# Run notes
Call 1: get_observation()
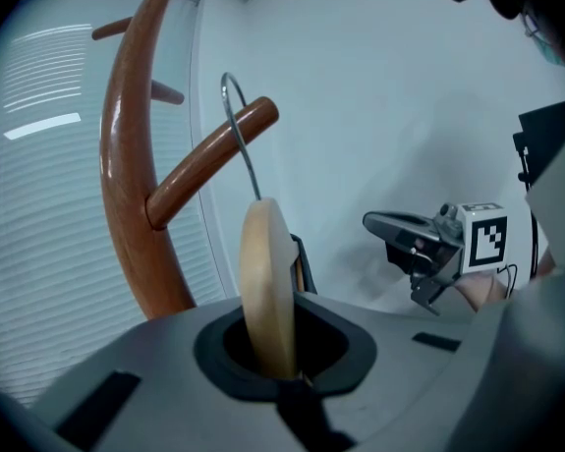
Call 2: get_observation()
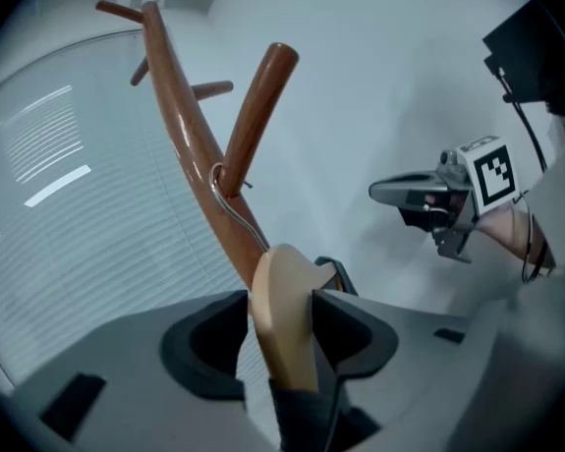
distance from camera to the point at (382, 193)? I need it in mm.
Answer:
Around 187 millimetres.
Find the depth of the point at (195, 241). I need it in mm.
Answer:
Around 395 millimetres.
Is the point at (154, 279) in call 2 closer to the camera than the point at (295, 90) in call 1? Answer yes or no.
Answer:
Yes.
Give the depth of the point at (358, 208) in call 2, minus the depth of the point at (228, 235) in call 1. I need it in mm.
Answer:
-105 millimetres.
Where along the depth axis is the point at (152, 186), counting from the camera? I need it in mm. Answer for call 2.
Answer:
Around 315 millimetres.
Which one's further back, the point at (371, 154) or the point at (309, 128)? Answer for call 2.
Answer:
The point at (309, 128).
